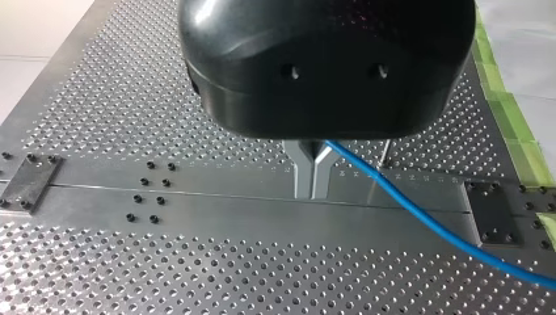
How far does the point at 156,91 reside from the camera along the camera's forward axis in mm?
687

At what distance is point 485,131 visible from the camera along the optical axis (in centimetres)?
63.7

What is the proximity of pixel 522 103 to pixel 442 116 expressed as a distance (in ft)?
0.501

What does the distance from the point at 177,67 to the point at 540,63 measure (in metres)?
0.697

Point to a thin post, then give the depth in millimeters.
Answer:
(386, 150), 569 millimeters

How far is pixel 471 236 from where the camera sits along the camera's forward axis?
0.511m

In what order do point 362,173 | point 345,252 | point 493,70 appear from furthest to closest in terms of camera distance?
point 493,70
point 362,173
point 345,252

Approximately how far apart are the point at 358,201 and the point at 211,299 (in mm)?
231

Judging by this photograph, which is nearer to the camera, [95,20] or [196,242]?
[196,242]

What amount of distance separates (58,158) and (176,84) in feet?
0.742

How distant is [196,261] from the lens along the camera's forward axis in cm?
48.2

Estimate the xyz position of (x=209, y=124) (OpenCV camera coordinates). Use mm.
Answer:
(-117, -73, 637)

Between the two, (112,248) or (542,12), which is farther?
(542,12)

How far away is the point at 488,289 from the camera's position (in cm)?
46.5

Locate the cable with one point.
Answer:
(421, 217)

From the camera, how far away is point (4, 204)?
1.720ft

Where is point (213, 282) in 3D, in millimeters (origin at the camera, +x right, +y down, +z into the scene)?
(-80, 131, 462)

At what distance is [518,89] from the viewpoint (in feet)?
2.333

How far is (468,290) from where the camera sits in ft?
1.521
